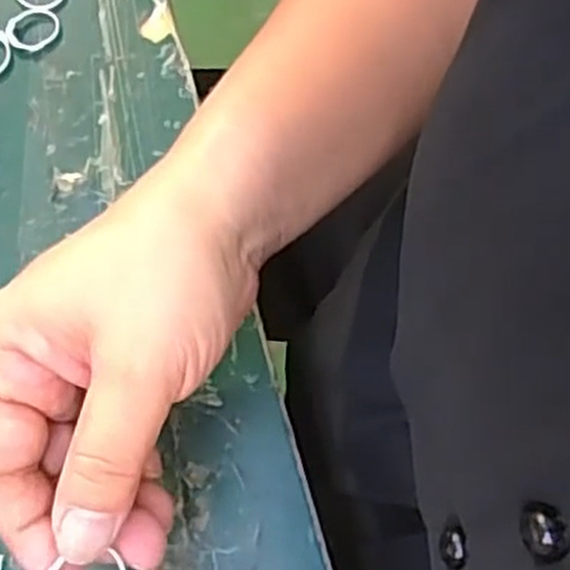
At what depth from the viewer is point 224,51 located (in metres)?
1.174

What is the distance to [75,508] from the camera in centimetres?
22.2

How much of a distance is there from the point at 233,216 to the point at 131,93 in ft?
0.411

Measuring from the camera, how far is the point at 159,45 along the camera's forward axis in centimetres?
34.3

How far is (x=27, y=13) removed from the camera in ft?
1.129

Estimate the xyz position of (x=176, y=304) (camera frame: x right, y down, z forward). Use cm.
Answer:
(-3.0, 0.4, 22.2)

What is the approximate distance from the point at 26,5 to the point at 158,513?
22.8cm

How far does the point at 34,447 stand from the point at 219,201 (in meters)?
0.086

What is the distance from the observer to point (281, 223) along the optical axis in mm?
263

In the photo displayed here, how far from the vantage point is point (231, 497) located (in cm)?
29.1

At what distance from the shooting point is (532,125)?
0.197 meters

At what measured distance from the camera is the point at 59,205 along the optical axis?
0.321 meters

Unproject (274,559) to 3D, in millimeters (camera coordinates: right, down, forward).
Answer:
(-4, 90, 285)

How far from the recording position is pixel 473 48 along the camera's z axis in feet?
0.746

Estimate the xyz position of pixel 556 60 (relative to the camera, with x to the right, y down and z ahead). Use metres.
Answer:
(0.065, -0.055, 0.194)
